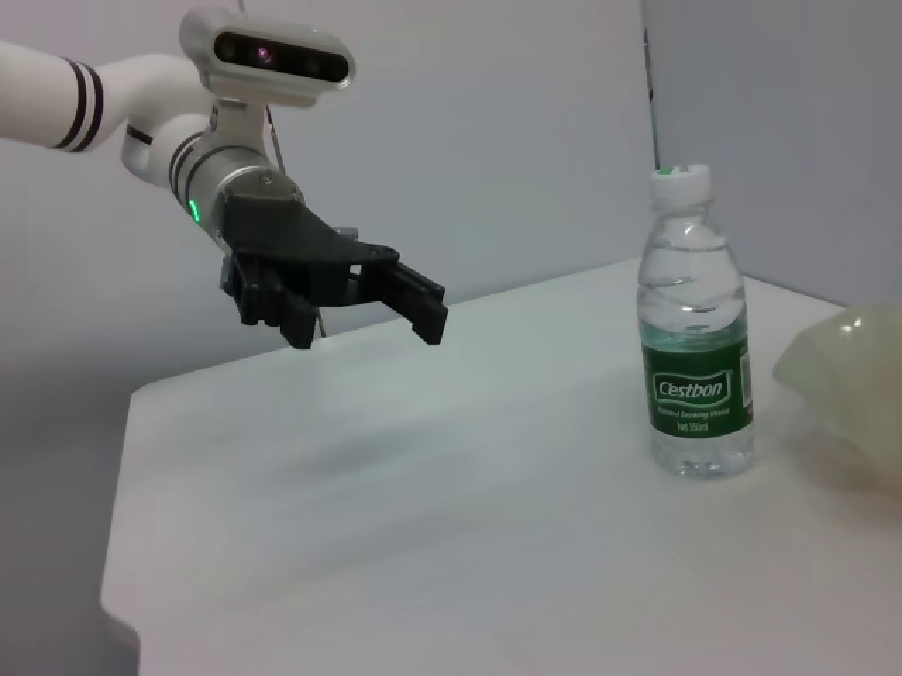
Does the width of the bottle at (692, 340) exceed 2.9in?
No.
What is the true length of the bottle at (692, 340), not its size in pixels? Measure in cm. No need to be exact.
18
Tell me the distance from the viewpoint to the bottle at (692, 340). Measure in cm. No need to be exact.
47
